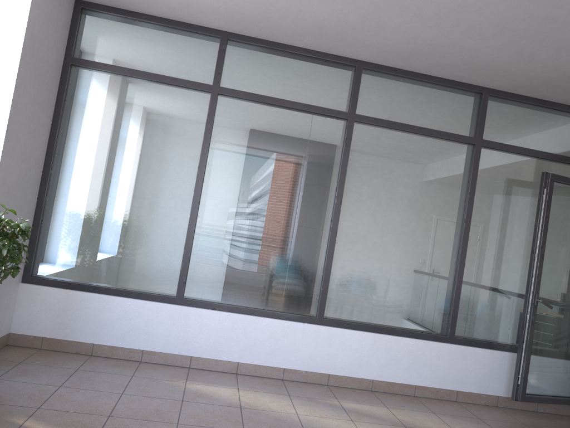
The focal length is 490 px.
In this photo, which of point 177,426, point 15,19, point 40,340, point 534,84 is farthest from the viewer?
point 534,84

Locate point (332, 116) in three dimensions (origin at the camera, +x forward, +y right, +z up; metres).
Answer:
(4.43, 0.42, 0.88)

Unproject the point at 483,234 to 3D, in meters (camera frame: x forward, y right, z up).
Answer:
(4.60, 1.85, -0.19)

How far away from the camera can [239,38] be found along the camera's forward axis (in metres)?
4.32

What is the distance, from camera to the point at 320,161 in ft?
14.5

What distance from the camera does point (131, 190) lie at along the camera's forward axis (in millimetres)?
4185

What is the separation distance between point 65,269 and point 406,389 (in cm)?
311

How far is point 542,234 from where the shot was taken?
4.31m

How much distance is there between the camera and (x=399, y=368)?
14.4 ft

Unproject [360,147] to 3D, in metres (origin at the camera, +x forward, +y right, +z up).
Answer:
(4.47, 0.68, 0.60)

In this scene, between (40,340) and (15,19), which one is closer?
(15,19)

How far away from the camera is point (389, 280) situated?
4467 millimetres

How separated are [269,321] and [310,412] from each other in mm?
925

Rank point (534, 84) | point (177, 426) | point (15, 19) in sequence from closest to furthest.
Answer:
point (177, 426) → point (15, 19) → point (534, 84)

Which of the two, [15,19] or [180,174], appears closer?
[15,19]

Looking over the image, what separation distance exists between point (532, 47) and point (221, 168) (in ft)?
8.57

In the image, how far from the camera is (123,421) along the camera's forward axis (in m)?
2.87

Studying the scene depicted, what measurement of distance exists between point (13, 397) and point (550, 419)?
429 centimetres

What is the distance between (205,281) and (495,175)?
285 cm

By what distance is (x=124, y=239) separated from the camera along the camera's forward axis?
4.16 metres

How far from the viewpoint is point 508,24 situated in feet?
11.2

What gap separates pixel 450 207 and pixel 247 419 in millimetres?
2634

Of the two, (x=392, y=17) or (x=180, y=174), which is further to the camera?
(x=180, y=174)
